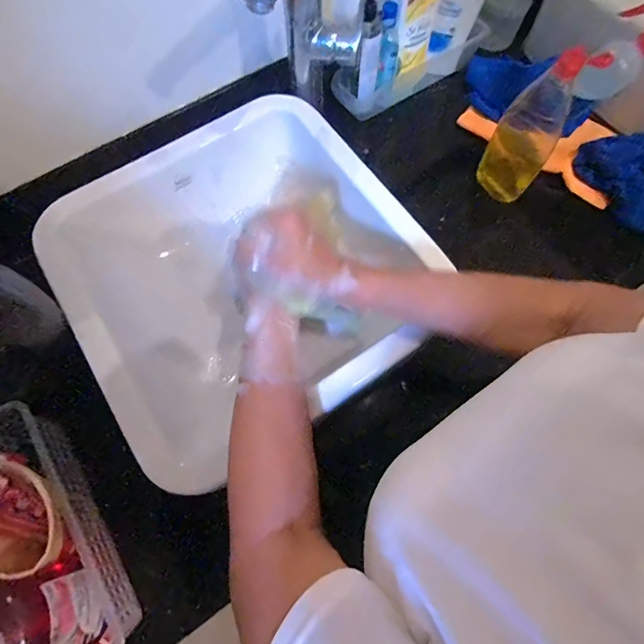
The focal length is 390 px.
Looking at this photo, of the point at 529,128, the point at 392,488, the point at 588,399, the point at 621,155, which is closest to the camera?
the point at 588,399

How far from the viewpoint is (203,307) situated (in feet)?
1.802

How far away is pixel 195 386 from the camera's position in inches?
19.08

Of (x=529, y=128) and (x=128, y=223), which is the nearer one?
(x=128, y=223)

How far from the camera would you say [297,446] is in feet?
1.057

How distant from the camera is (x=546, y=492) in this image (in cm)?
18.4

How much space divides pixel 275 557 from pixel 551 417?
0.612 ft

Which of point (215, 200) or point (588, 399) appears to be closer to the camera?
point (588, 399)

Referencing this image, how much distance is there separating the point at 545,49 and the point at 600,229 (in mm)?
371

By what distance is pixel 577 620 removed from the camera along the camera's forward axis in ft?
0.460

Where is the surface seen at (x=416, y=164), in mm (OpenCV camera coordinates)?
(178, -297, 742)

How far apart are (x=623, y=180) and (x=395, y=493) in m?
0.664

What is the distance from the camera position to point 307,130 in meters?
0.522

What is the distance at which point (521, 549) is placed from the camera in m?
0.168

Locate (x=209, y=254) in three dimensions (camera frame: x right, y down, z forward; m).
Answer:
(-0.163, -0.098, 0.566)

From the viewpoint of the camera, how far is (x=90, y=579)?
38.9cm

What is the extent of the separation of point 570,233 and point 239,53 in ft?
2.005

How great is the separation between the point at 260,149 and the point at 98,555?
21.20 inches

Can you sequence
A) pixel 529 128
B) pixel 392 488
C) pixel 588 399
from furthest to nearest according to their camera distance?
pixel 529 128 → pixel 392 488 → pixel 588 399

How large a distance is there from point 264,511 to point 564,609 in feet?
0.599

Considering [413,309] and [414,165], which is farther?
[414,165]

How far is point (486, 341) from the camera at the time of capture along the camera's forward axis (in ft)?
1.133

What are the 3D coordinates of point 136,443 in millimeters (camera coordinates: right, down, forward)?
(-182, 120, 384)
